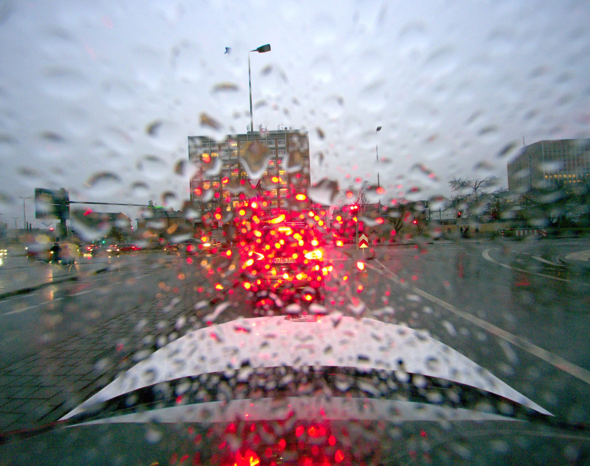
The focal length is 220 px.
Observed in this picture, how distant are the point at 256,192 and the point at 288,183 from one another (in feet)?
6.30

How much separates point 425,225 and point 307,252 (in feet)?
191

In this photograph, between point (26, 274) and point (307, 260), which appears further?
point (26, 274)

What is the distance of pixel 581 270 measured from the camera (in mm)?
7715

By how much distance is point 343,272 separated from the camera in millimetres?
12461

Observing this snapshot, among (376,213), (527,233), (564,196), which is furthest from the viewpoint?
(564,196)

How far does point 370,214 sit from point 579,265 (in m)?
7.89

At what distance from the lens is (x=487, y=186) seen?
146 feet

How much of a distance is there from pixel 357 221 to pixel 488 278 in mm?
6692

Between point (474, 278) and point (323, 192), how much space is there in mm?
10495

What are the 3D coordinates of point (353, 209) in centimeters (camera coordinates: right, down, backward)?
(312, -125, -1258)

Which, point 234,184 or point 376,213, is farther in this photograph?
point 376,213

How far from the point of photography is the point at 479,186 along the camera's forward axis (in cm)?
4559

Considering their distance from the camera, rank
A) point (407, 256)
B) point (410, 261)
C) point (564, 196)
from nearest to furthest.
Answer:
point (410, 261) < point (407, 256) < point (564, 196)

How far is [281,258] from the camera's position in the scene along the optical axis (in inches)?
189

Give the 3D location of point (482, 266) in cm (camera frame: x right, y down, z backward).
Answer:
(713, 134, -858)

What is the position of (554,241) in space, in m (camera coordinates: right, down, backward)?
(24.41, 0.94, -21.09)

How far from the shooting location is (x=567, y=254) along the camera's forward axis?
10.2 meters

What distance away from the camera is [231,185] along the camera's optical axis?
40.8 feet

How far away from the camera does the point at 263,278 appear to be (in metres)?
4.81

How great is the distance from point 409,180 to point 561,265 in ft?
21.7

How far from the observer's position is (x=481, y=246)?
49.9ft

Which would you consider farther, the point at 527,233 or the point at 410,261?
the point at 527,233
